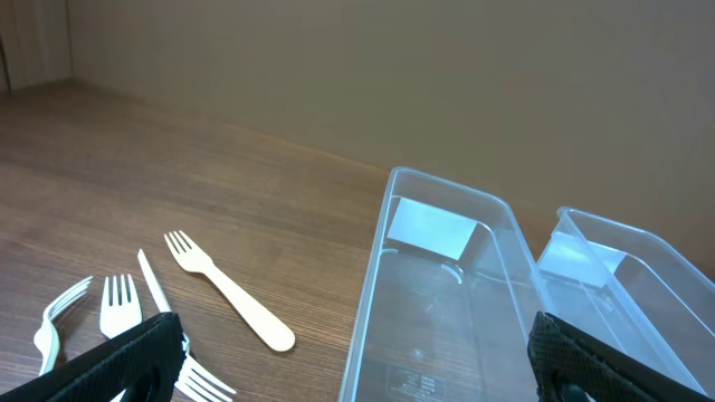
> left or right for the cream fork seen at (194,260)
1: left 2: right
1
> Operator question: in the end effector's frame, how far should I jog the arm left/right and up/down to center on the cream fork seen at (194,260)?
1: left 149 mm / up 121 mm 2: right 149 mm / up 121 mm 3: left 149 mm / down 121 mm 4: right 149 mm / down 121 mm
3
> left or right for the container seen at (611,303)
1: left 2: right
2
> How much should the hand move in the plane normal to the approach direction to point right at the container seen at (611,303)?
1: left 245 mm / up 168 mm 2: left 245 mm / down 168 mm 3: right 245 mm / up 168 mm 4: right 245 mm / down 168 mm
4
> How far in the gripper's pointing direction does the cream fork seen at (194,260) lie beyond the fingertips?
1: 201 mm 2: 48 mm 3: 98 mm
1
